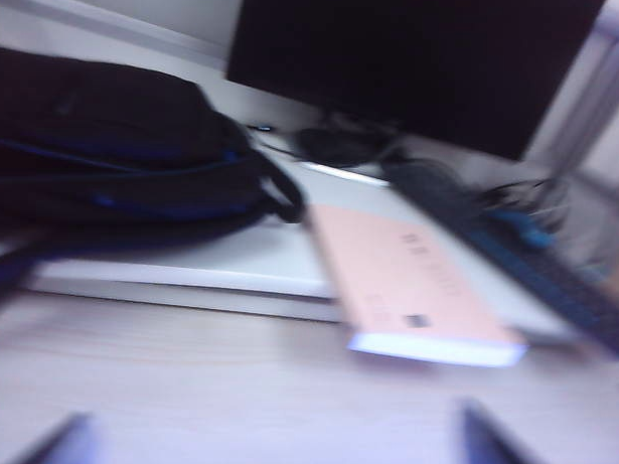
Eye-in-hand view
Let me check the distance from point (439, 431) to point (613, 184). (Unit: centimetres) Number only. 73.9
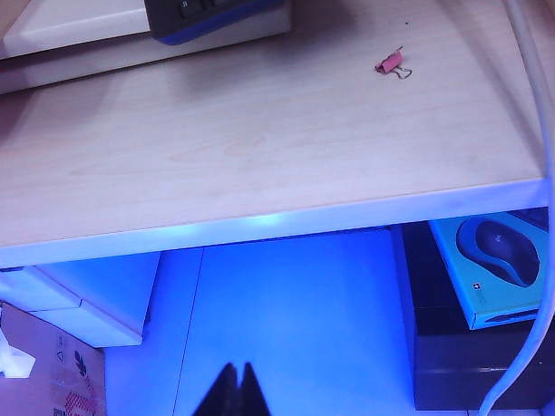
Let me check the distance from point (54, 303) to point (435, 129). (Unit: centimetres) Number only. 77.6
